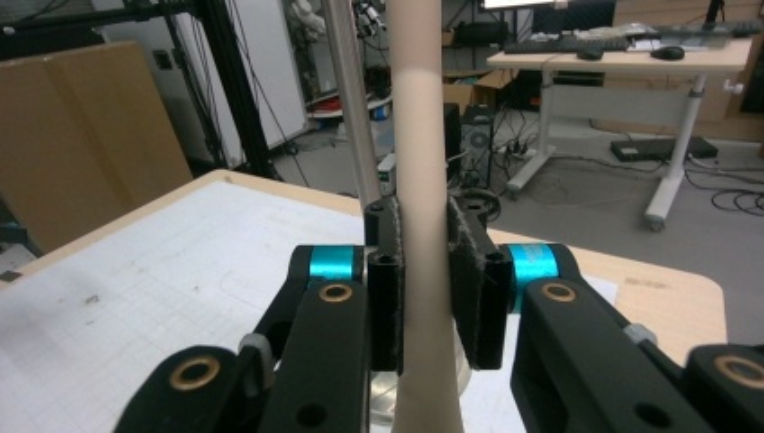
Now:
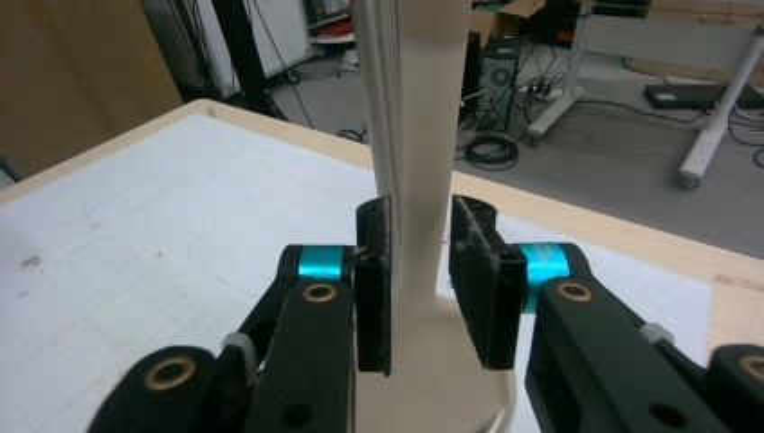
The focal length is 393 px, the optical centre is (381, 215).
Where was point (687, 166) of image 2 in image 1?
[651, 210]
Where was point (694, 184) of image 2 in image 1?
[660, 226]
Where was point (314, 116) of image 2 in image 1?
[312, 181]
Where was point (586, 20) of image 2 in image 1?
[549, 90]
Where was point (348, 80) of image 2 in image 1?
[342, 149]
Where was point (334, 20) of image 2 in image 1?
[328, 98]
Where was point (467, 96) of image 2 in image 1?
[451, 157]
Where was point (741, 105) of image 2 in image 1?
[696, 155]
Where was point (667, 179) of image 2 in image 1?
[636, 223]
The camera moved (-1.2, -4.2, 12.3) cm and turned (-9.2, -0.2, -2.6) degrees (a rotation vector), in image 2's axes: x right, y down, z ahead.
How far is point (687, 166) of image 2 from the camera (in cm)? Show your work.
Match in image 1: (651, 210)
Lens distortion: small
Without the rotation = (651, 210) rotated by (9.2, 0.2, 2.6) degrees = (658, 159)
Disparity in x = 658 - 687 = -29 px
Pixels from centre = 658 - 381 = 277 px
Depth = (focal length * move right - pixels from centre * move ahead) / disparity = (393 * (-1.2) - 277 * 12.3) / (-29) = (-471.6 - 3407.1) / (-29) = -3878.7 / (-29) = 133.7 cm
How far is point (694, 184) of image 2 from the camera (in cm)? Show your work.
Match in image 1: (660, 226)
Lens distortion: small
Without the rotation = (660, 226) rotated by (9.2, 0.2, 2.6) degrees = (664, 175)
Disparity in x = 664 - 694 = -30 px
Pixels from centre = 664 - 381 = 283 px
Depth = (focal length * move right - pixels from centre * move ahead) / disparity = (393 * (-1.2) - 283 * 12.3) / (-30) = (-471.6 - 3480.9) / (-30) = -3952.5 / (-30) = 131.8 cm
